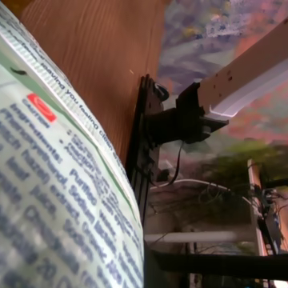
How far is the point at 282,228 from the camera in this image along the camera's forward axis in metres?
1.749

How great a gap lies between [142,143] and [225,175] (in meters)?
1.252

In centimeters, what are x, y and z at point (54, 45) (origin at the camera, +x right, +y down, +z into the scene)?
(-14.0, -15.3, 38.8)

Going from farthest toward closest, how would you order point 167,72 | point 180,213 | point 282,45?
point 180,213, point 167,72, point 282,45

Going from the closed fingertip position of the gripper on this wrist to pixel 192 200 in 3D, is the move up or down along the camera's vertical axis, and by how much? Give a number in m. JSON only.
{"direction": "down", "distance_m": 0.291}

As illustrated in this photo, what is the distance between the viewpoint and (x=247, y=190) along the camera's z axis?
4.561 ft

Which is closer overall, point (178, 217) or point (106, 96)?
point (106, 96)

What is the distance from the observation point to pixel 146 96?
56.7 cm

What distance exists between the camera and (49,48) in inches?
14.88

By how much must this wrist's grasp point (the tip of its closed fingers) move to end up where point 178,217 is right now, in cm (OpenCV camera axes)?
(23.7, 44.8, 166.9)

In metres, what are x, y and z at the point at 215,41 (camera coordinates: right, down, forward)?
(0.251, -0.368, 0.976)

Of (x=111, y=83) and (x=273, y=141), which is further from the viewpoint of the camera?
(x=273, y=141)

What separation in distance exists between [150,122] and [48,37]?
9.47 inches

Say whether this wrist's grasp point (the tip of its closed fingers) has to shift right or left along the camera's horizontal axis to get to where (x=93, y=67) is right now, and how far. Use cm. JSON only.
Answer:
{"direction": "left", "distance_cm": 7.7}

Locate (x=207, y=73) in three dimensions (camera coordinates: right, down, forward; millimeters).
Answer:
(246, -280, 1076)

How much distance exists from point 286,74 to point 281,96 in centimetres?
87.5

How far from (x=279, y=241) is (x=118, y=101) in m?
1.326

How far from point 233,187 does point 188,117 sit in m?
1.098

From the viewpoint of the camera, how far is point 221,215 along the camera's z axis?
60.98 inches

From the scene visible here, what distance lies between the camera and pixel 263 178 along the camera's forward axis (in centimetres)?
157.2

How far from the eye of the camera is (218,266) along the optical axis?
0.329m

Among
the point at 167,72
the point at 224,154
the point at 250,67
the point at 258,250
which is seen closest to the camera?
the point at 250,67

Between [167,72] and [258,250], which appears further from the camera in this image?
[258,250]

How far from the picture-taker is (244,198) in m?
1.373

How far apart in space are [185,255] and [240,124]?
3.455ft

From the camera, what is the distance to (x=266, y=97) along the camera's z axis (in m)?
1.147

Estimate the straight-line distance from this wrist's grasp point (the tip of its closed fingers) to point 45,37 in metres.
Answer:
0.369
